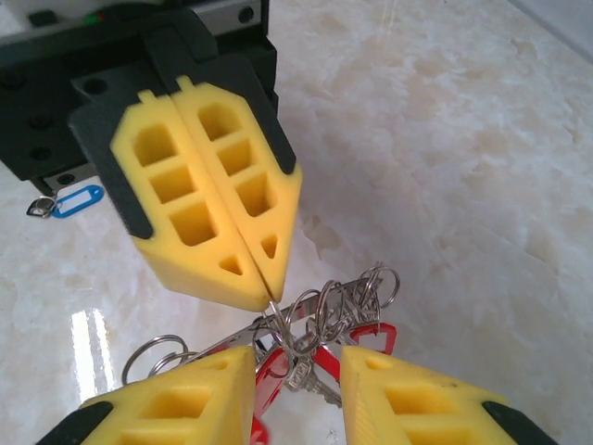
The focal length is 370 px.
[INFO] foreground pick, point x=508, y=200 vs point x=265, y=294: point x=265, y=294
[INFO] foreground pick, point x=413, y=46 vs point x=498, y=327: point x=498, y=327
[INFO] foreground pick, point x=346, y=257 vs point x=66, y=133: point x=66, y=133
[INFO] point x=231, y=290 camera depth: 9.8 cm
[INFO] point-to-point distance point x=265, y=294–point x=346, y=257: 22.6 cm
